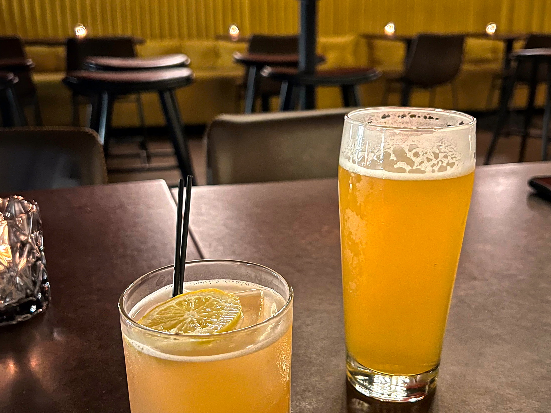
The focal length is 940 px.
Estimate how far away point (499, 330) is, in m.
0.593
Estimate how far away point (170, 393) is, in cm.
42.8
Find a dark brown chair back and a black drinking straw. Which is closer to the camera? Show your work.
Dark brown chair back: at (274, 146), depth ≈ 118.4 cm
Black drinking straw: at (182, 235), depth ≈ 46.6 cm
Depths: 46.6 < 118.4
Closer: black drinking straw
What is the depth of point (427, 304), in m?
0.501
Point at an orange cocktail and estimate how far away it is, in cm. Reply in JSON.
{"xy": [212, 386], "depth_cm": 42.5}
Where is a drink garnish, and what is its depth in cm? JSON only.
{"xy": [196, 313], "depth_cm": 44.4}
